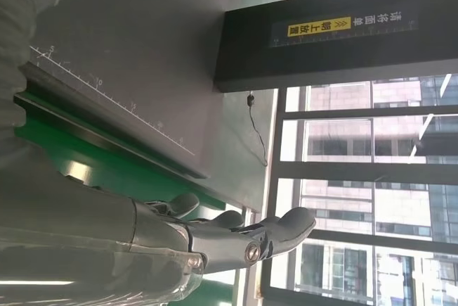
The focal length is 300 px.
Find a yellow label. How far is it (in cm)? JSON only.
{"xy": [333, 24], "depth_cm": 43.7}
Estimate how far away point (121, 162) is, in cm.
38.6
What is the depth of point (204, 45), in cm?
46.1
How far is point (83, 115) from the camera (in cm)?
28.6
